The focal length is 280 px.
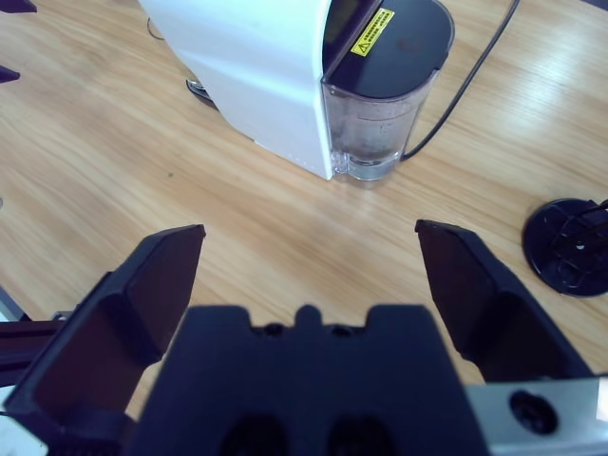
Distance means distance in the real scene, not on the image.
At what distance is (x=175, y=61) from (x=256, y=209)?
11.72 inches

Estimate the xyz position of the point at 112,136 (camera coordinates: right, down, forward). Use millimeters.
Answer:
(-308, -162, 435)

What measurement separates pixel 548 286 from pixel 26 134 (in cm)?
79.7

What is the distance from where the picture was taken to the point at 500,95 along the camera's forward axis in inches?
14.21

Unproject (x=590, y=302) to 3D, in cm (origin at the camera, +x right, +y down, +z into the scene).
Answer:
(30.2, 6.7, 29.6)

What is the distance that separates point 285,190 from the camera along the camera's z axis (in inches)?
14.74

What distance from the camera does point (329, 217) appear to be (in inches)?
14.10

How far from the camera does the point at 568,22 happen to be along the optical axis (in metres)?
0.369

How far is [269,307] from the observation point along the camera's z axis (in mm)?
343

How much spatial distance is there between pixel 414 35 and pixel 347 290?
0.814 ft

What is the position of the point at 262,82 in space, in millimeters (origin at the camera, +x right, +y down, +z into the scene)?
(-42, -139, 246)

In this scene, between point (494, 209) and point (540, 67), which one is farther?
point (540, 67)

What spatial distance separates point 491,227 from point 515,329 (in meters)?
0.306

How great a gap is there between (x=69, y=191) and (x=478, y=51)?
623 millimetres

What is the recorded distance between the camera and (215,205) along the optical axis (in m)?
0.384

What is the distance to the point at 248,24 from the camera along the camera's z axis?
0.660 feet

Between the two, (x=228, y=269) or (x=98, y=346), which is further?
(x=228, y=269)

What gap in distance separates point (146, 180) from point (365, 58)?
34.7 centimetres

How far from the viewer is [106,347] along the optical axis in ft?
0.230

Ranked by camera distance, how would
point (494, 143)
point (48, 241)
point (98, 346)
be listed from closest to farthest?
point (98, 346) < point (494, 143) < point (48, 241)

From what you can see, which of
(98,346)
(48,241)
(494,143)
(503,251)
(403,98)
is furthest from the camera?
(48,241)

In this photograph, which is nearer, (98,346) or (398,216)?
(98,346)

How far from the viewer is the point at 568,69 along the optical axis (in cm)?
35.5
